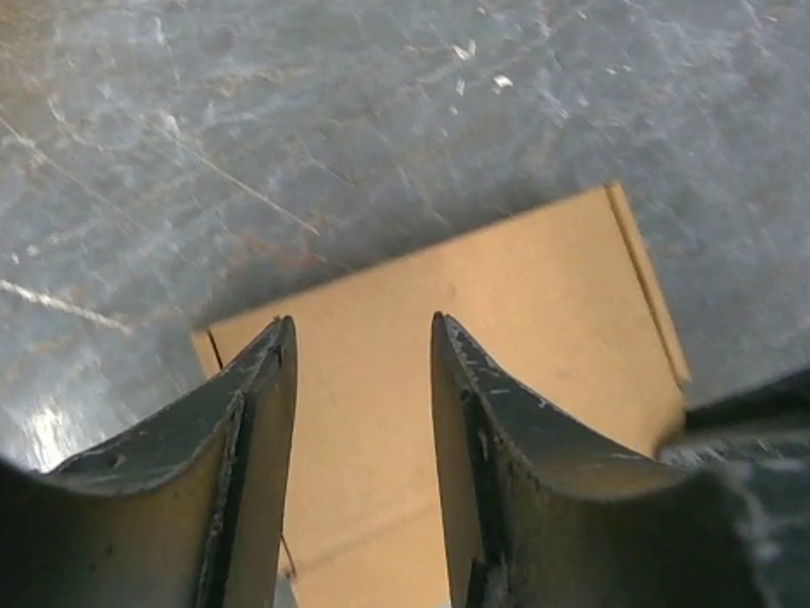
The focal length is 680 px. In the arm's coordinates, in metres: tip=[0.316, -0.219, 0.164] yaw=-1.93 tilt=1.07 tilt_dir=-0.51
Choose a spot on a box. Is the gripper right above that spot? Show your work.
Box: pixel (551, 284)
Going straight down, the gripper lands at: (276, 355)
Offset right in the image ≈ 0.104 m
Offset up in the image ≈ 0.027 m
Image right, in the arm's axes = (cos(yaw), sin(yaw)) = (cos(-1.93), sin(-1.93)) = (-0.352, -0.936)
Image up, in the arm's axes = (-sin(yaw), cos(yaw)) = (0.936, -0.352)
Move = offset right × image right + offset up × image up = 0.104 × (-0.352, -0.936) + 0.027 × (0.936, -0.352) = (-0.011, -0.107) m
Target = tip + move = (0.316, -0.219) + (-0.011, -0.107) = (0.305, -0.326) m
Length of the move = √((-0.011)² + (-0.107)²) = 0.108 m
Lined up (within 0.02 m)? 0.108 ≥ 0.02, so no
